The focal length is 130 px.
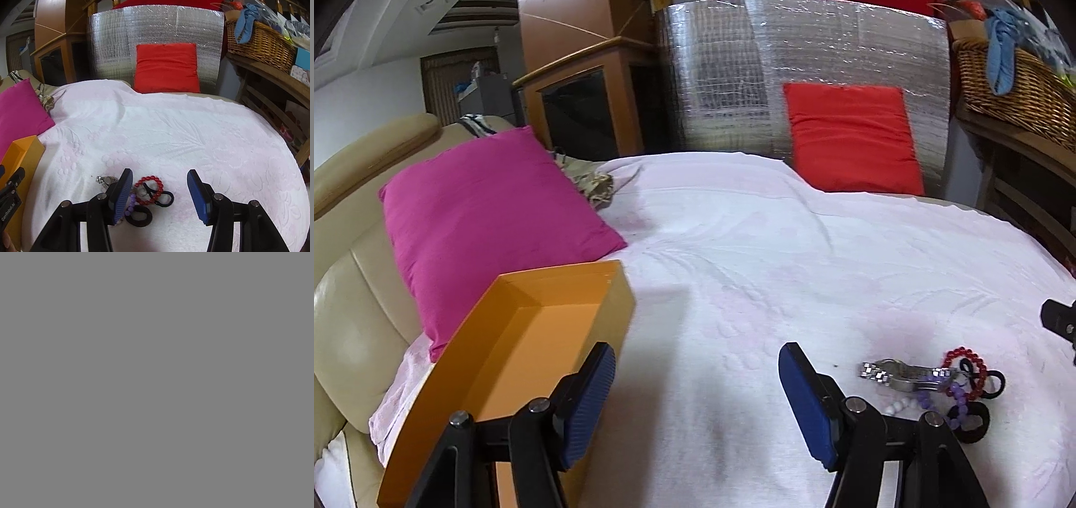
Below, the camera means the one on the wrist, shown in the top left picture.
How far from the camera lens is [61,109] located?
0.529 metres

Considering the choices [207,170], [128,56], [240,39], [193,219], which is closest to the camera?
[193,219]

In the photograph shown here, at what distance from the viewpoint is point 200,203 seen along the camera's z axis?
0.231ft

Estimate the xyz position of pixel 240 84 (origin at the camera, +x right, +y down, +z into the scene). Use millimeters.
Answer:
(707, -373, 884)

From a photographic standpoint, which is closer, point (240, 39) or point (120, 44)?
point (240, 39)

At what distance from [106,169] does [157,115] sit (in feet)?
0.831

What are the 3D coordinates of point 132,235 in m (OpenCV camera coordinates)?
(-0.038, 0.176, 0.153)

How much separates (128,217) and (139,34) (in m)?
0.988

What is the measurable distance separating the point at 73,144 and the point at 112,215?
352 mm

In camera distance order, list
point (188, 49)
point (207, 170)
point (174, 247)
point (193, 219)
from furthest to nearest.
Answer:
point (188, 49) > point (207, 170) > point (193, 219) > point (174, 247)

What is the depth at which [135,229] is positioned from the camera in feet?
0.532

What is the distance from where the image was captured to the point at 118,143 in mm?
336

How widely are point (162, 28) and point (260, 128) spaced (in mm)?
830

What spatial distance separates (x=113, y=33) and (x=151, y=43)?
303mm

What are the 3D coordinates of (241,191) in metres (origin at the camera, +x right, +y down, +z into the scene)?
(0.183, 0.135, 0.205)

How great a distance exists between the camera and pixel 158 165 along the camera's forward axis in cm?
27.1

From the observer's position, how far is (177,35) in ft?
2.407

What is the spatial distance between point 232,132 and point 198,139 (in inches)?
5.23

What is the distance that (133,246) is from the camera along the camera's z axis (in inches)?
5.36

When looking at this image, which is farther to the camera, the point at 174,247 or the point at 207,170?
the point at 207,170

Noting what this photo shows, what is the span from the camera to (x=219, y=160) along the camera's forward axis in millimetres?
275

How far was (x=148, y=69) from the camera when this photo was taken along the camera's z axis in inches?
29.21
